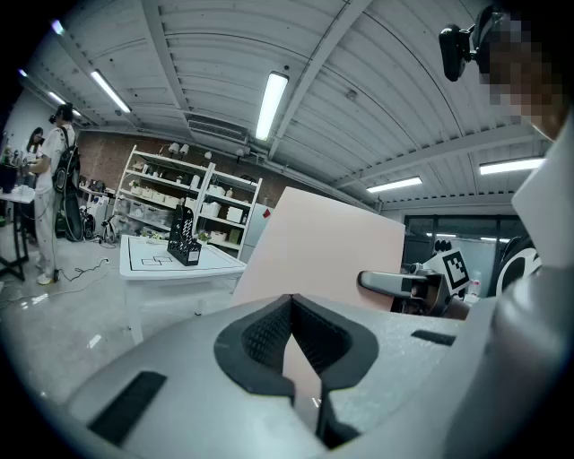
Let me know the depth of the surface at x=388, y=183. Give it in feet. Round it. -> 8 ft.
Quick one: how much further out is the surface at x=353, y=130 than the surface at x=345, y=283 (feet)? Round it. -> 5 ft.
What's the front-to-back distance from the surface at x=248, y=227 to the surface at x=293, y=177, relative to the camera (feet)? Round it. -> 2 ft.
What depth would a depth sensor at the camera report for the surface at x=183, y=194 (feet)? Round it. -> 9 ft.
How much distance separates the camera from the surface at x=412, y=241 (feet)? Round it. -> 11 ft.
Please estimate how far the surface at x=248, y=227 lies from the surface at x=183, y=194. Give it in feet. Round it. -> 6 ft.
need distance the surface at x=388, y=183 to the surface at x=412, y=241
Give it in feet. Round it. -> 9 ft.
